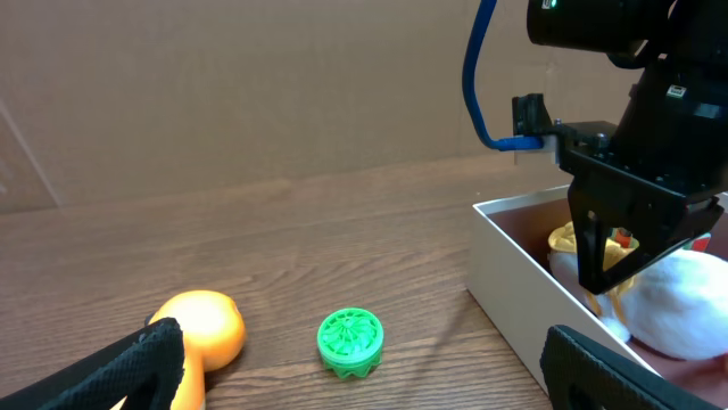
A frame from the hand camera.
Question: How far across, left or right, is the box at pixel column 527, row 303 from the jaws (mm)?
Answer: Around 109 mm right.

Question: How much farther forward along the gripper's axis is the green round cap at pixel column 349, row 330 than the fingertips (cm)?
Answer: 14.2 cm from the fingertips.

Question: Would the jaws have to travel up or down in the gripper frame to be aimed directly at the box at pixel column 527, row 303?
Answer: In the tool frame, the vertical direction toward the box at pixel column 527, row 303 is down.

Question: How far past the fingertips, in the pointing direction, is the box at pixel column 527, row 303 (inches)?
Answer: 4.9 in or so.

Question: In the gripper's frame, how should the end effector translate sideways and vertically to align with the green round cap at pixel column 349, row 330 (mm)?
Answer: Move the gripper 12 mm left and 139 mm down.

